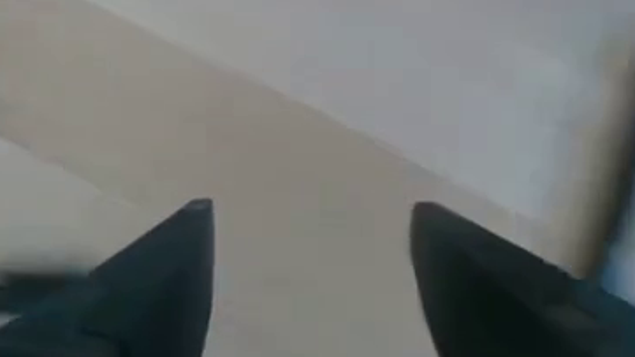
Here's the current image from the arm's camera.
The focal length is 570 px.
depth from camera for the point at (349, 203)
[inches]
6.9 inches.
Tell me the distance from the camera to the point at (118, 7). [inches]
6.3 inches.
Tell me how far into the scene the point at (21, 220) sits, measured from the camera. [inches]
6.4 inches.
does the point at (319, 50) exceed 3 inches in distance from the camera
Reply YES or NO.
YES.
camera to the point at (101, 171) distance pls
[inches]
6.5 inches.
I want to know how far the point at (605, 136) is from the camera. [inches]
7.1 inches.
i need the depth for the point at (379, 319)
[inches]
7.0 inches.
